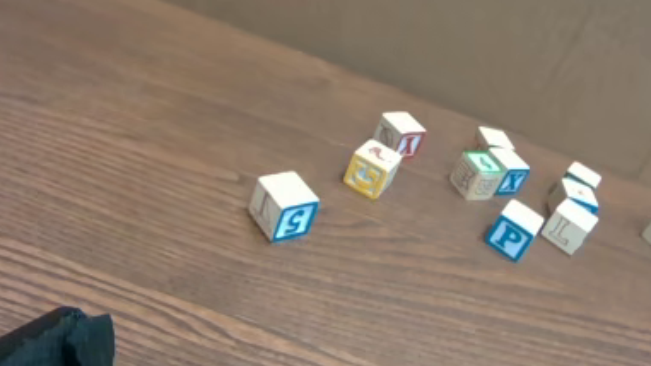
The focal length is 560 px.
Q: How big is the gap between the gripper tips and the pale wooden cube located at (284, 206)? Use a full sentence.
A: Distance from the claw tips to the pale wooden cube located at (284, 206) is estimated at 0.250 meters.
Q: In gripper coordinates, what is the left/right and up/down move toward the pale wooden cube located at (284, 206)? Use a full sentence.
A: It's 0.050 meters left and 0.111 meters down in the gripper's frame.
